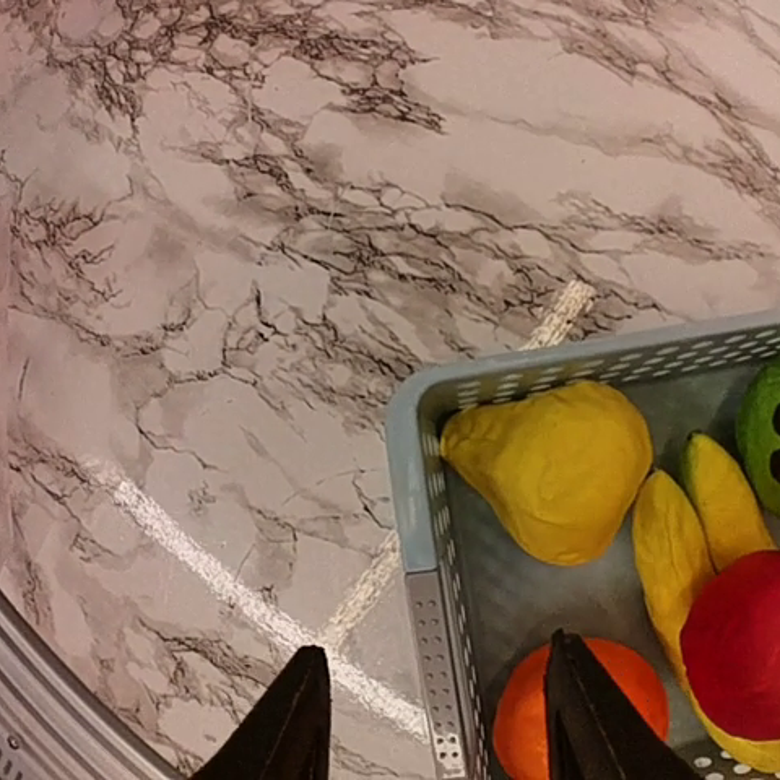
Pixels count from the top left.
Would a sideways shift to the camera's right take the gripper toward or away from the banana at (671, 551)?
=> Toward.
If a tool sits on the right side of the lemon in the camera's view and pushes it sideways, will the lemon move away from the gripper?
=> No.
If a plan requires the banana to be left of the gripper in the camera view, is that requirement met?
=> No.
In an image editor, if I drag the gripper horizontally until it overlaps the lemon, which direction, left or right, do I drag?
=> Right.
